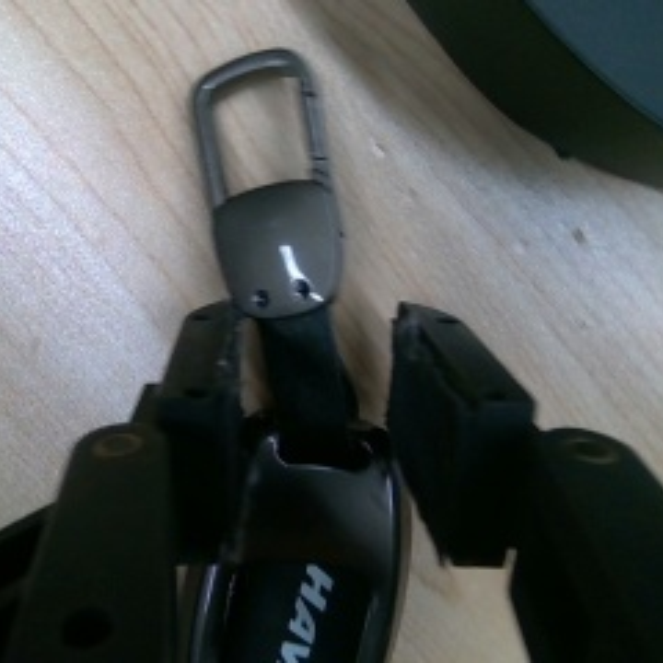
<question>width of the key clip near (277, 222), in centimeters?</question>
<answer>About 2.1cm across.</answer>
